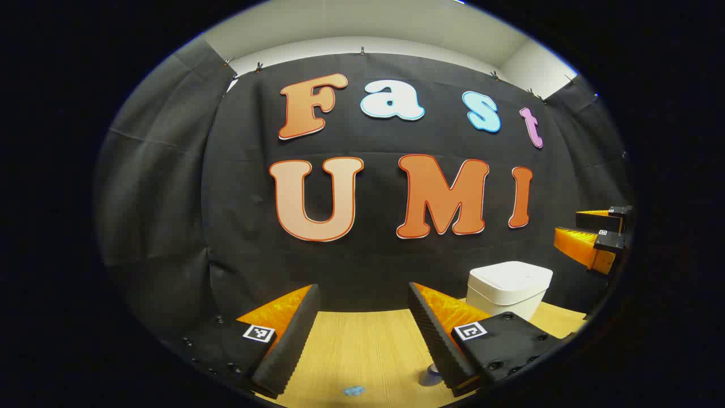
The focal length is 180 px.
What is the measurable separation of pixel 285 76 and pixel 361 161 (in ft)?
2.085

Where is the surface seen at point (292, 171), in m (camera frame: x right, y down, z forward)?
(-0.233, -0.134, 0.573)

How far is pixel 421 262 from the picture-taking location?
0.562 metres

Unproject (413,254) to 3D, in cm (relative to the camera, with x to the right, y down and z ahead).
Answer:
(17.5, 18.0, 56.9)

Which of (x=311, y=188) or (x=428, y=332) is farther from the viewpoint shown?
(x=311, y=188)

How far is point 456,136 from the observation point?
556 millimetres

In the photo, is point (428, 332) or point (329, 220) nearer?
point (428, 332)

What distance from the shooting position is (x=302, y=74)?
58.6 centimetres

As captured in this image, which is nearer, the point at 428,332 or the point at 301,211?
the point at 428,332

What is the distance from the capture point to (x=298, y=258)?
56.8 centimetres

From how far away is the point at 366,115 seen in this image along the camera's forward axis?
0.574m

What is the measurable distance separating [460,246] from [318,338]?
1.879ft

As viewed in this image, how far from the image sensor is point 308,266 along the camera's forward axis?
0.569 metres

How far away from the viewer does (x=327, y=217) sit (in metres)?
0.577

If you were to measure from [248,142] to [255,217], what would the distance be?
0.340m

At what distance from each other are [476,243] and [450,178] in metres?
0.272

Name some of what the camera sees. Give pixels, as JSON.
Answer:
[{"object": "bin", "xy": [508, 289]}]

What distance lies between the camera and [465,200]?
535mm
